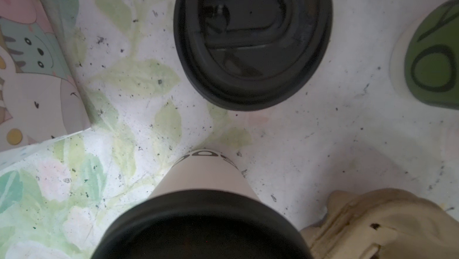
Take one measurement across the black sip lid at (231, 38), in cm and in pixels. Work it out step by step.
True size ≈ 8.5 cm
Edge pixels: (175, 38), (328, 38)
Size in the image = 328 − 175 = 153 px
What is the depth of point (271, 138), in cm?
16.7
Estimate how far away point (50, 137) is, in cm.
12.3
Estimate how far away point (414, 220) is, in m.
0.121
